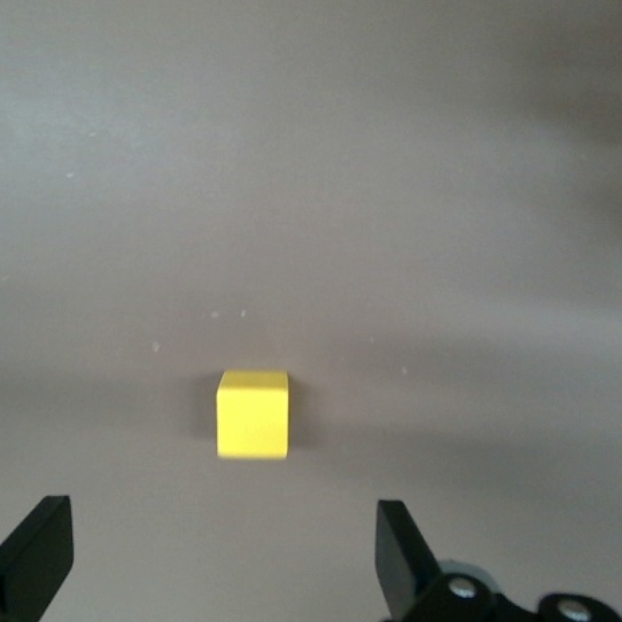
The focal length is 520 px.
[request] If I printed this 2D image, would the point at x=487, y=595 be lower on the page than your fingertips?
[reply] yes
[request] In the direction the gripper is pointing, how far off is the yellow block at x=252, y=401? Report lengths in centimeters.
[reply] 20 centimeters
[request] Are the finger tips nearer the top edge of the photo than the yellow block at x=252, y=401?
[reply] no
